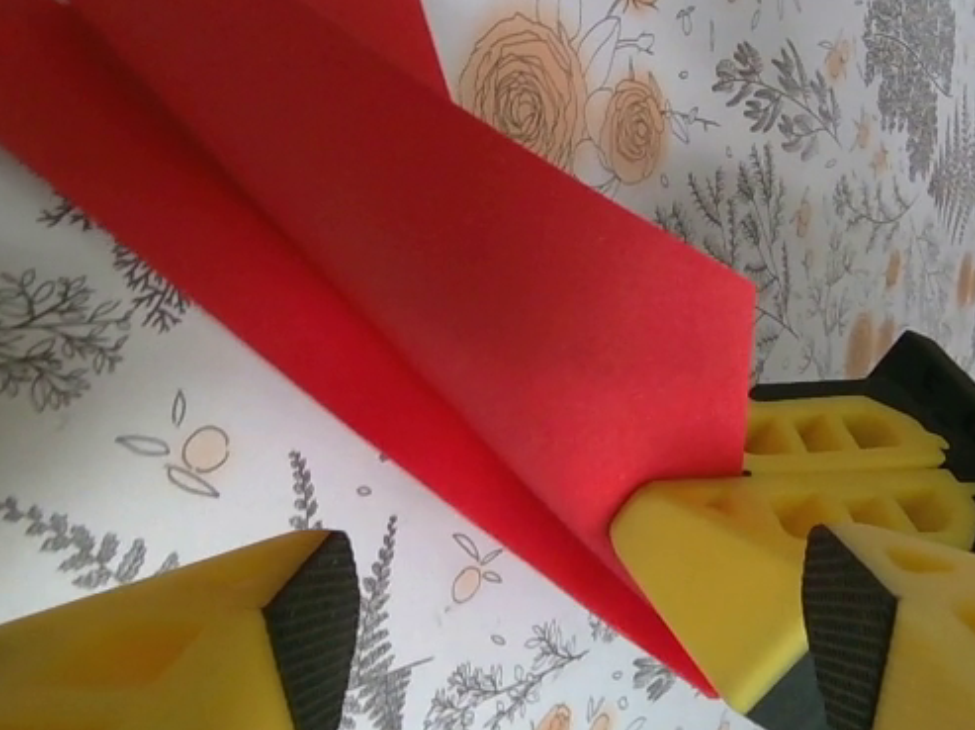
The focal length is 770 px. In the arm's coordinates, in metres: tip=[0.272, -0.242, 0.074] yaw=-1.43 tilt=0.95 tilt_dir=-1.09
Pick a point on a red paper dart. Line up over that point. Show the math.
Red paper dart: at (273, 147)
Where the gripper would land: (292, 448)
Gap right in the picture ≈ -0.008 m
Gap up in the picture ≈ 0.051 m
Picture right, in the arm's axes = (cos(yaw), sin(yaw)) = (cos(-1.43), sin(-1.43)) = (0.140, -0.990)
Picture up, in the arm's axes = (-sin(yaw), cos(yaw)) = (0.990, 0.140)
Move = gap right × picture right + gap up × picture up = -0.008 × (0.140, -0.990) + 0.051 × (0.990, 0.140) = (0.049, 0.015) m
New position = tip + move = (0.272, -0.242) + (0.049, 0.015) = (0.321, -0.227) m
Distance to move = √(0.049² + 0.015²) = 0.051 m
Already lined up (within 0.02 m)? 0.051 ≥ 0.02, so no
